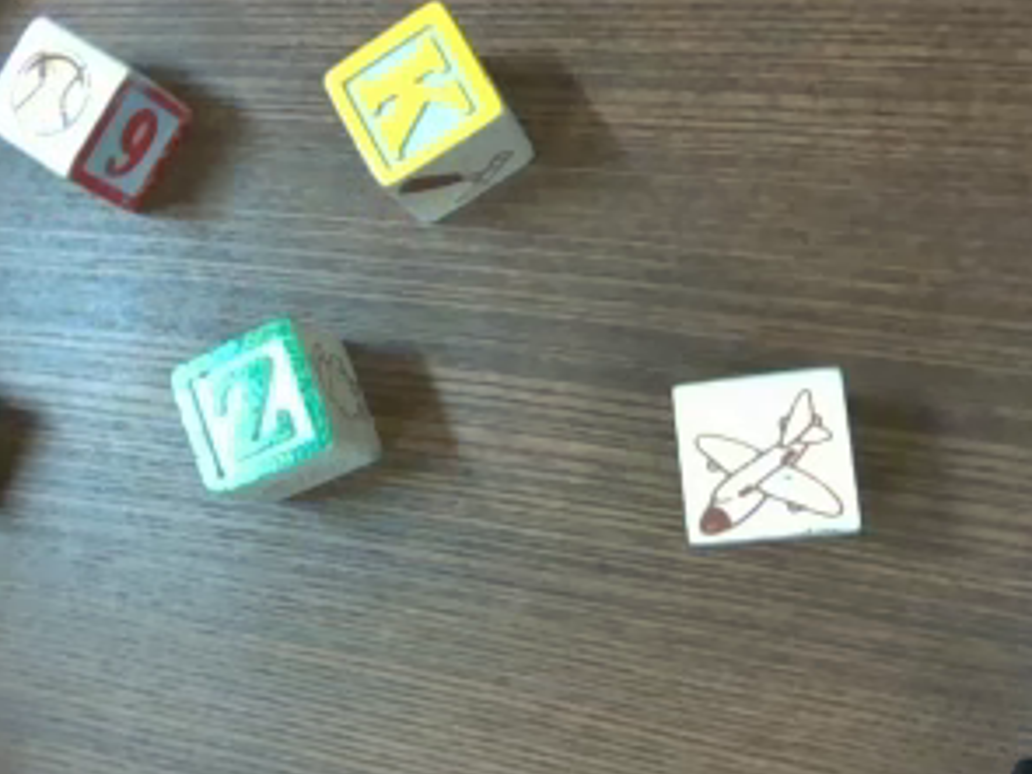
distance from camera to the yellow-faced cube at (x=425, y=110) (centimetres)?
22.9

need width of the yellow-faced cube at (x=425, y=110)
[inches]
1.2

